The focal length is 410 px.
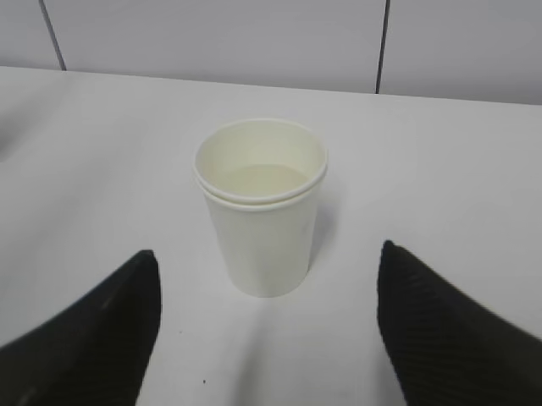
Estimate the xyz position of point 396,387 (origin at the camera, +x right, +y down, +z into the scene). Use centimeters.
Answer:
(6.2, 10.0, 20.9)

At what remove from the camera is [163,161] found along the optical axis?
1.241ft

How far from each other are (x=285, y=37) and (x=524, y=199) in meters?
0.29

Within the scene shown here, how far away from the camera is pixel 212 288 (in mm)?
264

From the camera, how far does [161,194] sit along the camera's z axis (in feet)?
1.12

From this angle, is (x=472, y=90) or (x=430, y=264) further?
(x=472, y=90)

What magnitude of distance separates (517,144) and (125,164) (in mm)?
349

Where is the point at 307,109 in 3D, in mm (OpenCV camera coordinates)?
(37, -83, 440)

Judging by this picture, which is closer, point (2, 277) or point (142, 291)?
point (142, 291)

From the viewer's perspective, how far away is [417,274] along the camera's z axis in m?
0.10

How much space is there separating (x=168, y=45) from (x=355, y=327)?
405 mm

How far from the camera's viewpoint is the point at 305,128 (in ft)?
0.78

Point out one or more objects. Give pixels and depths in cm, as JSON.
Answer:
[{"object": "cup", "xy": [263, 229], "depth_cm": 20.9}]

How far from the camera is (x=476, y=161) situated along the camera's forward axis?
0.35 metres

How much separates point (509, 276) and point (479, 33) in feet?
0.87

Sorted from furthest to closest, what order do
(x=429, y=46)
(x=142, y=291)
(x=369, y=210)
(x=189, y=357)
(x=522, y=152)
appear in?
(x=429, y=46) → (x=522, y=152) → (x=369, y=210) → (x=189, y=357) → (x=142, y=291)

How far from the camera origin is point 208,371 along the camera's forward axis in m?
0.22

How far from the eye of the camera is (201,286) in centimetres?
26.5
